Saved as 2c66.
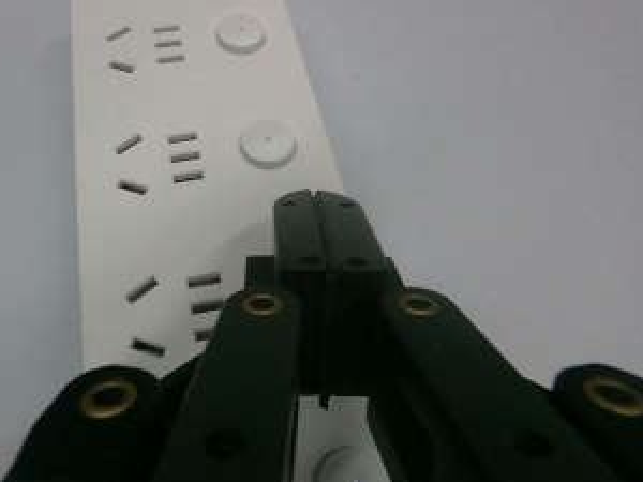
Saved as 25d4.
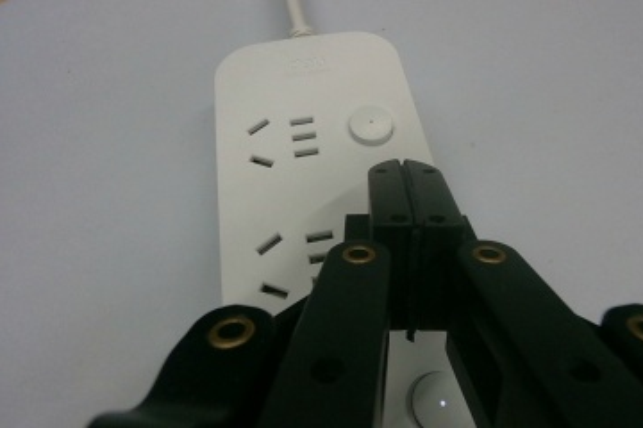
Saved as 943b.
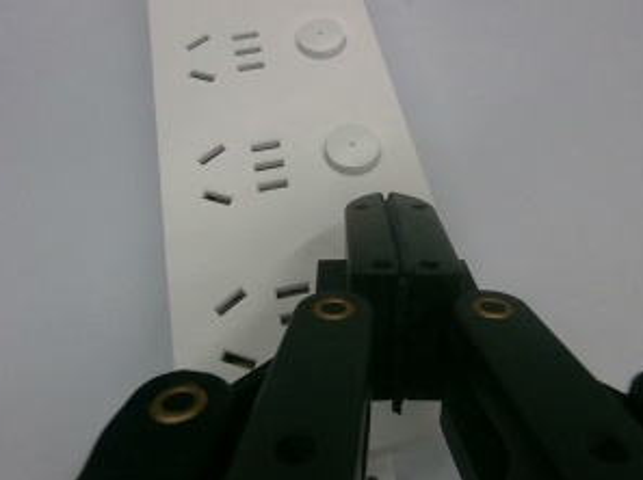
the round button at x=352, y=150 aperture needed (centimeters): 1.5
